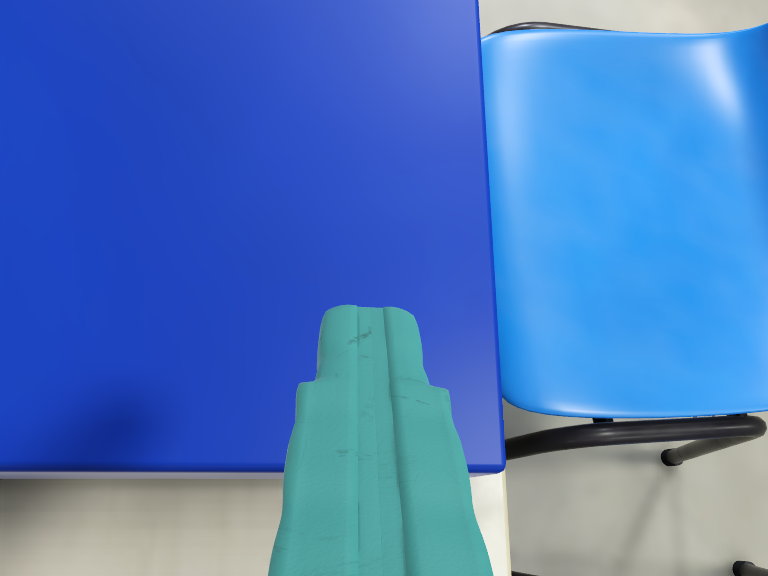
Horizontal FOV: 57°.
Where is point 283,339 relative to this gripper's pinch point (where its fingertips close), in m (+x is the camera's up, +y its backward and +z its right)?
(-0.009, -0.117, -0.036)

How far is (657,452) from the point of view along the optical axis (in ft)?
3.93

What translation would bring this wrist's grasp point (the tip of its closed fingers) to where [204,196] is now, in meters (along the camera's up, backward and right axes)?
(0.050, -0.127, -0.070)

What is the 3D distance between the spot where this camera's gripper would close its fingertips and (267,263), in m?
0.14

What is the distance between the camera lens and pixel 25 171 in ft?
0.92

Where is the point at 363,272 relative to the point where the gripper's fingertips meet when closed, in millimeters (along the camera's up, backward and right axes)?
(19, -134, -5)

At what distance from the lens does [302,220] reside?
302 millimetres

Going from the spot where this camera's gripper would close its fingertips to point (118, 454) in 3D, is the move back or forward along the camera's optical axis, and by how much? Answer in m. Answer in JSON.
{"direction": "forward", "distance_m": 0.091}

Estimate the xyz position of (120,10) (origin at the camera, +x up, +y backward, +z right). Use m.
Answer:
(0.121, -0.311, -0.115)

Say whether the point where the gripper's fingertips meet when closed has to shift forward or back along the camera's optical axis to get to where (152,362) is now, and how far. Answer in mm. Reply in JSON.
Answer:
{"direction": "forward", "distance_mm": 103}

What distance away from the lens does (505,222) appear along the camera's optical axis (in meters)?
0.75

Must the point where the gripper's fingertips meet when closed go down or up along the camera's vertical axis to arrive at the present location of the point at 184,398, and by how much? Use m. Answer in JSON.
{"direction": "down", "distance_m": 0.030}

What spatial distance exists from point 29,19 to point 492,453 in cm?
26.5

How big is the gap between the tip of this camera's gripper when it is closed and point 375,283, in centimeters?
13.4

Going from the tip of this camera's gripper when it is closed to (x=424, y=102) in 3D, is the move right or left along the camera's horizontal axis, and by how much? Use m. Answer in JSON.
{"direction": "right", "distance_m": 0.023}

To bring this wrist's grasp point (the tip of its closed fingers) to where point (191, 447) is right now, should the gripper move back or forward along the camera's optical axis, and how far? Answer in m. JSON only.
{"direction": "forward", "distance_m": 0.097}

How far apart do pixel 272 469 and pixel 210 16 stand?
201 mm

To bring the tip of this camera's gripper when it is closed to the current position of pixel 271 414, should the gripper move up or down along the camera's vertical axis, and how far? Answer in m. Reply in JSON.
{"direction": "down", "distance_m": 0.037}

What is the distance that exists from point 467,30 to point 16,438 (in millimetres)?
268

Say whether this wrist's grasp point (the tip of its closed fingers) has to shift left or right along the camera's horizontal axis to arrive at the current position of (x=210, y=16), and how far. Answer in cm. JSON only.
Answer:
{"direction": "left", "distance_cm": 7.4}
